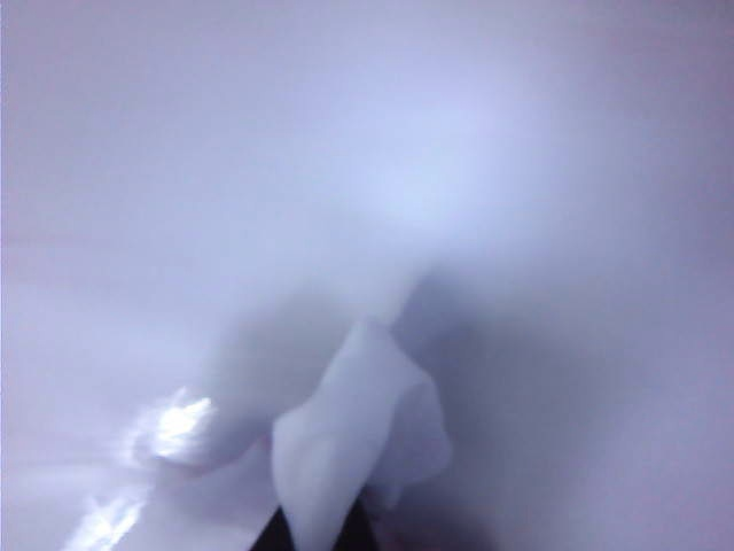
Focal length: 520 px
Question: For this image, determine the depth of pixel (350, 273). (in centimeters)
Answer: 10.1

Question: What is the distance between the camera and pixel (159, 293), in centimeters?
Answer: 10.8

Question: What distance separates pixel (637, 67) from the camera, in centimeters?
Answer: 9.0

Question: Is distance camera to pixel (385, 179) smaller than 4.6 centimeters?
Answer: Nope.

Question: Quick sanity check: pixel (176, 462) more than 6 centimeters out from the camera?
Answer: Yep.

